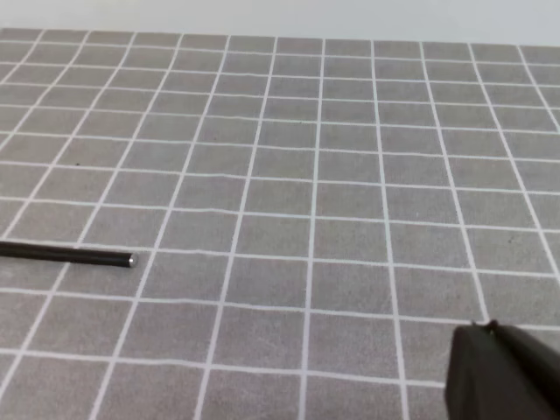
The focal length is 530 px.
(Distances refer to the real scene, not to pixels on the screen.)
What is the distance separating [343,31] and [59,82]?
28.8cm

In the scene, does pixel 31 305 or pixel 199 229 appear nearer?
pixel 31 305

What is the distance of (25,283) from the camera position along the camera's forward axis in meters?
0.313

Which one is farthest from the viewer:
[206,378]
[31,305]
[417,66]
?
[417,66]

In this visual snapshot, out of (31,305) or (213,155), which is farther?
(213,155)

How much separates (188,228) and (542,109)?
331 millimetres

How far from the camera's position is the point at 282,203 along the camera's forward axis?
1.207 feet

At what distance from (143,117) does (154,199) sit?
111 mm

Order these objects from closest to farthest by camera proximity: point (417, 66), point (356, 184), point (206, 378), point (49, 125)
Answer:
point (206, 378), point (356, 184), point (49, 125), point (417, 66)

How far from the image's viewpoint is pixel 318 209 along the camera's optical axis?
36.3 centimetres

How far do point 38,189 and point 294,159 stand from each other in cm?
18.6

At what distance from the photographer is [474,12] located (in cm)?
53.8

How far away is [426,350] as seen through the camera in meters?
0.280

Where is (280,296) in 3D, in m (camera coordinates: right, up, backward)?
(0.006, -0.041, -0.306)

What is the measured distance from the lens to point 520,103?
0.474 meters

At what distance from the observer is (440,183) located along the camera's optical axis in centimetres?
38.7

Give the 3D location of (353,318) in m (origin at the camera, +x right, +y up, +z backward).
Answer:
(0.046, -0.051, -0.295)

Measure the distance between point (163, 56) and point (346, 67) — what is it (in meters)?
0.182

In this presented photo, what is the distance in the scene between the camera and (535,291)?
0.311 meters

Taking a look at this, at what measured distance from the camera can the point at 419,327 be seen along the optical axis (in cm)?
29.1

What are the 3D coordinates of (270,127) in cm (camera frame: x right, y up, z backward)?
(0.0, 8.2, -44.1)

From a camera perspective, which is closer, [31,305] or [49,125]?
[31,305]

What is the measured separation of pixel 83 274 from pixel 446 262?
21.9cm
